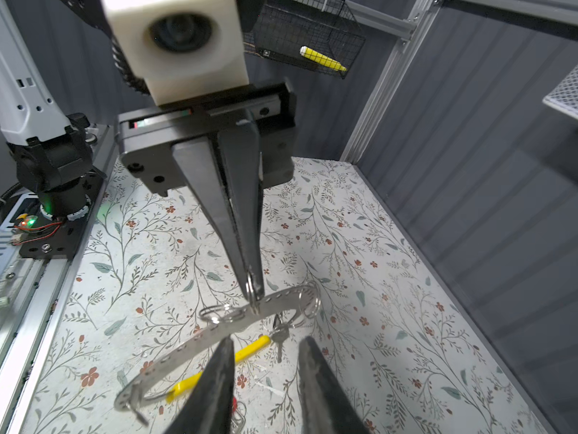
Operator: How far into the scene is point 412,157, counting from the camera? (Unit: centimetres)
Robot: Roughly 71.0cm
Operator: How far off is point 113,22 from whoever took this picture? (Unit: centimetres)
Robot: Roughly 6.0cm
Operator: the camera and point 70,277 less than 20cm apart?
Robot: No
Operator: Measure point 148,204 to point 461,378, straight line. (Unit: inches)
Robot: Roughly 25.3in
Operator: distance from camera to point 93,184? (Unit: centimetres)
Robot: Roughly 46.2cm
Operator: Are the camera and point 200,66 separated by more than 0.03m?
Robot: Yes
